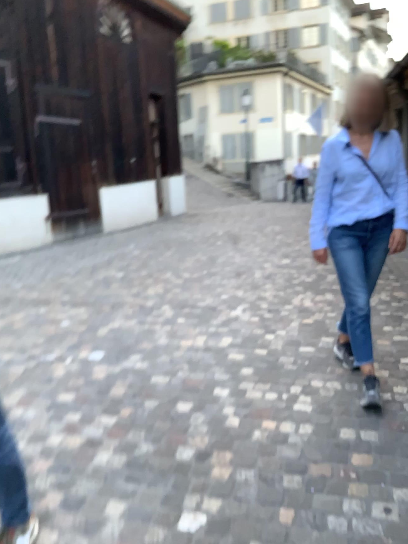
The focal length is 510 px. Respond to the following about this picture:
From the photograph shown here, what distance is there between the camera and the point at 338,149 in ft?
8.90

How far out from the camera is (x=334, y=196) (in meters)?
2.71

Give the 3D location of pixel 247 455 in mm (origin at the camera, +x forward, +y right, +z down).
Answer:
(2245, 192, 815)

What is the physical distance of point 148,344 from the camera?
365cm

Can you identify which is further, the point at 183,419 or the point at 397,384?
the point at 397,384

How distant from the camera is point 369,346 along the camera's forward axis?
2.85 meters

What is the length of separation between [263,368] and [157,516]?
1.39 m

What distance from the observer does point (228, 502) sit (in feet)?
6.40

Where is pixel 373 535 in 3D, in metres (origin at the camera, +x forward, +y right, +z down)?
(1.75, 0.59, 0.91)

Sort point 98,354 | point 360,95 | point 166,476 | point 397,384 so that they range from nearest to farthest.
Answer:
point 166,476
point 360,95
point 397,384
point 98,354

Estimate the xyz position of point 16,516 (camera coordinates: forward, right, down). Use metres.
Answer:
(1.77, -0.66, 0.86)

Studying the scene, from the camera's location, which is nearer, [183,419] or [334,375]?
[183,419]

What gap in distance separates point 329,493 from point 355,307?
3.50ft

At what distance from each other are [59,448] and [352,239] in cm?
183

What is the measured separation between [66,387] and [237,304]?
1873 millimetres

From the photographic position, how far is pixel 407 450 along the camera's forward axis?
2192mm

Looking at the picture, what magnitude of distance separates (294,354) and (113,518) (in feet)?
5.73

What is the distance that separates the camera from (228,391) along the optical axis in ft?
9.38

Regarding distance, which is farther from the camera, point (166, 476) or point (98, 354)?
point (98, 354)

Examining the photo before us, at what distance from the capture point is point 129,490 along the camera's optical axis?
2055 mm

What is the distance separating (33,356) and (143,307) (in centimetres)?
125

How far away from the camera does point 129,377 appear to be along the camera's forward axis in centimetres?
312

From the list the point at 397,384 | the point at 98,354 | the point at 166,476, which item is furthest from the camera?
the point at 98,354
